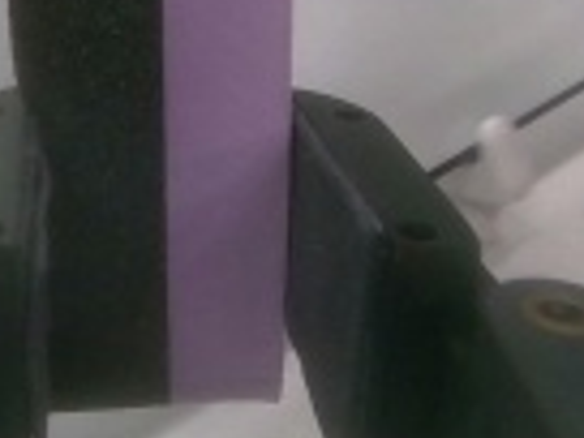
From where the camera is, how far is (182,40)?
8.1 centimetres

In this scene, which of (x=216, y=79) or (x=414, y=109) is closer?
(x=216, y=79)

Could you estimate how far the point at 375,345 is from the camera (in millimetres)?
73

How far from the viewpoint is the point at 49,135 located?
0.270 feet

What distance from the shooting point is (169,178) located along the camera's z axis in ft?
0.281

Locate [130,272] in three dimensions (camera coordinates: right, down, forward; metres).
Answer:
(-0.015, 0.005, 0.089)

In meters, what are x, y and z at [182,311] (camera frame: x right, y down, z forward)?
(-0.011, 0.009, 0.091)

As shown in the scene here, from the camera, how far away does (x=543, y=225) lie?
286 mm

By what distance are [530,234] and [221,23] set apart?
8.43 inches

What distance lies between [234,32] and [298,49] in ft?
0.429

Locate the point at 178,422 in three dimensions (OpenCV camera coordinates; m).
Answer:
(-0.025, 0.044, 0.210)

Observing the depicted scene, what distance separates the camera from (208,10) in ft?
0.265

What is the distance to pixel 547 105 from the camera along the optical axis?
0.281 meters

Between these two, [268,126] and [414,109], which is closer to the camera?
[268,126]

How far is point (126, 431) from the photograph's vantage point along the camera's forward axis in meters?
0.204

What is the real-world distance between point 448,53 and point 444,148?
24 millimetres

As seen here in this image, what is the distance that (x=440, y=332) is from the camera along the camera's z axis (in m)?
0.073

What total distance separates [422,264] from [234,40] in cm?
2.6
